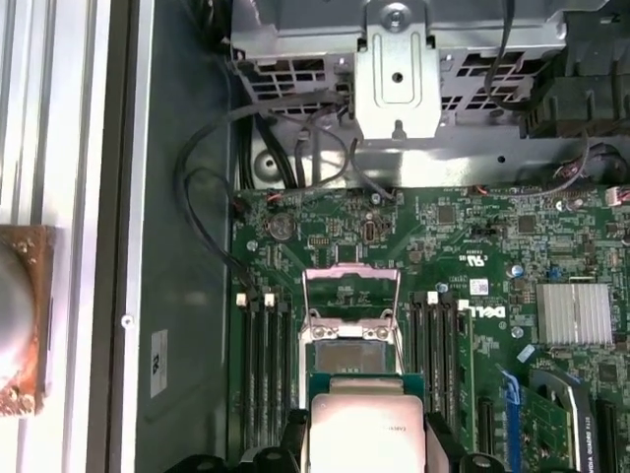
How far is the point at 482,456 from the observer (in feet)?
0.37

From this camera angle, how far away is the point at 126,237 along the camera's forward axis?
0.15 meters

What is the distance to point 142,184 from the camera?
0.16 m

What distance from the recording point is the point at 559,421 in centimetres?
21.7

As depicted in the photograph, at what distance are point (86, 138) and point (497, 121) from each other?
35.3 cm

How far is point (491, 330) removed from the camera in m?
0.28

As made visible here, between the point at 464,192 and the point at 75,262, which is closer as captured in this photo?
the point at 464,192

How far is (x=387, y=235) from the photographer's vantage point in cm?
29.4

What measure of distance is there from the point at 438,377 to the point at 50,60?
0.43m

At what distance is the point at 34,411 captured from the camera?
1.037 ft

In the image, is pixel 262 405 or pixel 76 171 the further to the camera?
pixel 76 171

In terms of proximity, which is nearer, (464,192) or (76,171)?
(464,192)

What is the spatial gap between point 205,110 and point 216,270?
0.348 ft

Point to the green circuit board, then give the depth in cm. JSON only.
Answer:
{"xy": [472, 246], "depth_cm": 28.9}

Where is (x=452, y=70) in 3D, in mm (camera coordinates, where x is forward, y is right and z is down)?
(245, 86, -107)

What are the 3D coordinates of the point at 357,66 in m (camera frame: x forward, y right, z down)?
(0.224, 0.024, -0.100)

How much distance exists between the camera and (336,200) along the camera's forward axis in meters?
0.30

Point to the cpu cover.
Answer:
(351, 271)

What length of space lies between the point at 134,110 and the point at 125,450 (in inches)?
5.22
